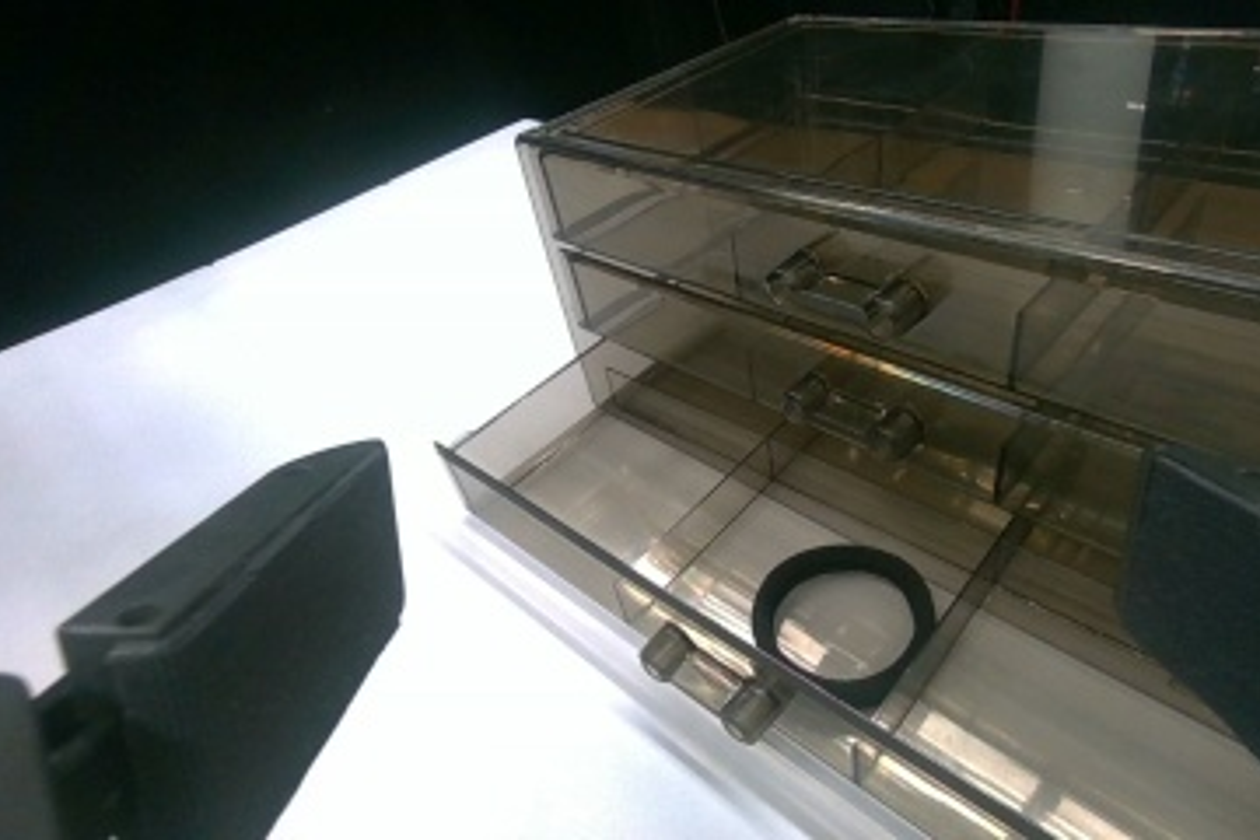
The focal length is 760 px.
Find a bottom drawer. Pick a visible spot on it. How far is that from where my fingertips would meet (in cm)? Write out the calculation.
Where the fingertips would meet: pixel (731, 464), depth ≈ 11.2 cm
Bottom drawer: pixel (652, 481), depth ≈ 24.8 cm
Forward = object depth − fingertip depth = 24.8 − 11.2 = 13.6 cm
Right of the fingertips ≈ -1.5 cm
Down from the fingertips ≈ 1.4 cm
Straight-line distance = √(forward² + right² + down²) = √(13.6² + (-1.5)² + 1.4²) = 13.8 cm
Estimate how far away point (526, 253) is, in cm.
39.8
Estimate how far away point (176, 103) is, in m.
0.890
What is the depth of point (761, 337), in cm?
20.0
